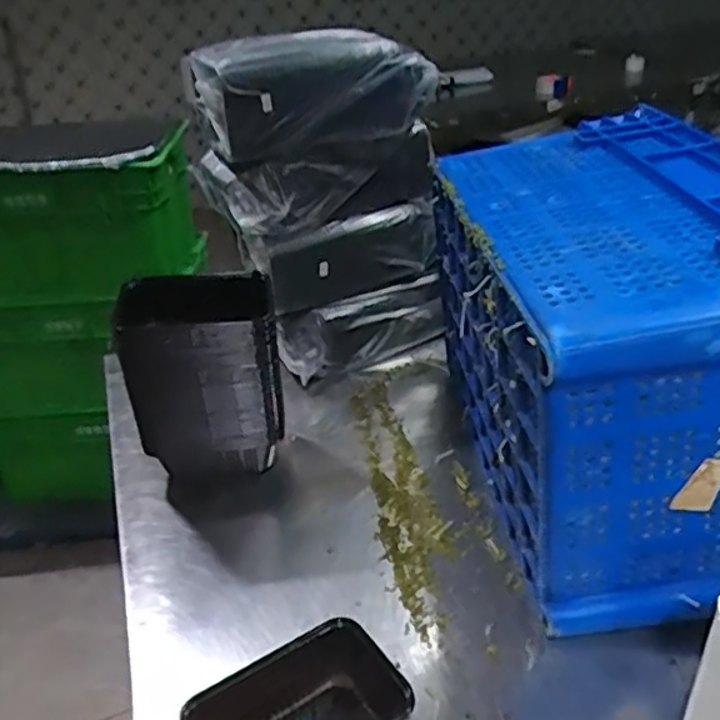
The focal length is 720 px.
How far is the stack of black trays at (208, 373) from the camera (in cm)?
92.3
